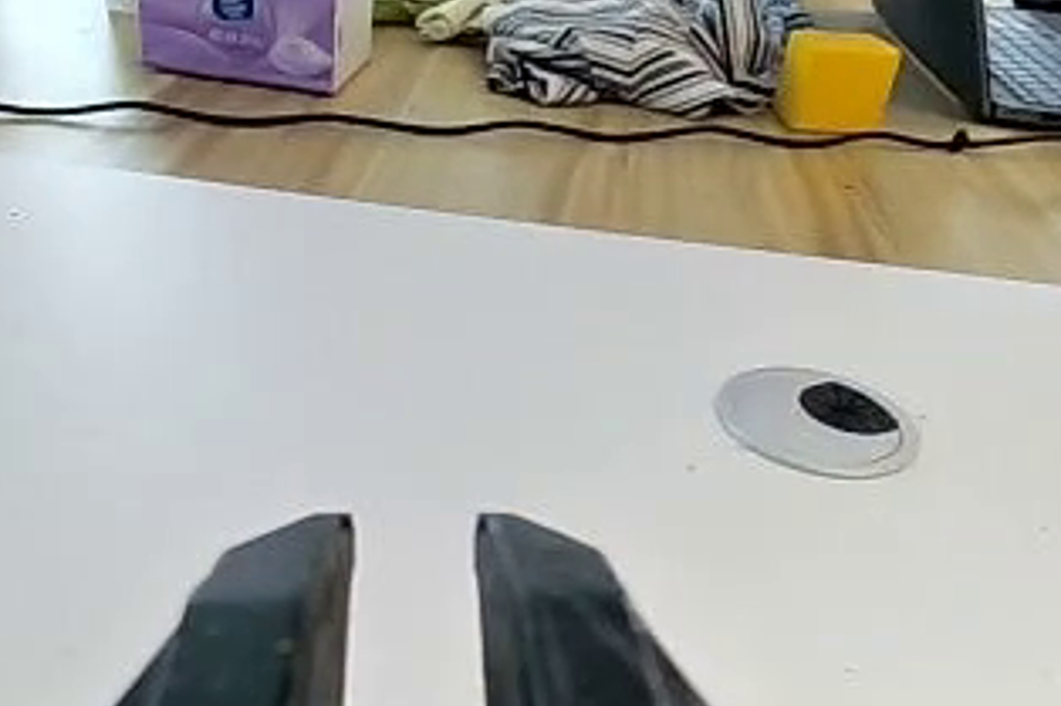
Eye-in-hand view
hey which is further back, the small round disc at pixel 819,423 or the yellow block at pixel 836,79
The yellow block, it's more distant.
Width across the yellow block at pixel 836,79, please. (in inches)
2.5 in
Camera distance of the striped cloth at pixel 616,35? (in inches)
That's 24.6 in.
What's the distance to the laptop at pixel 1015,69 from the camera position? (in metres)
0.704 m from the camera.
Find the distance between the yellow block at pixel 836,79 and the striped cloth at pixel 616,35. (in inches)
~5.1 in
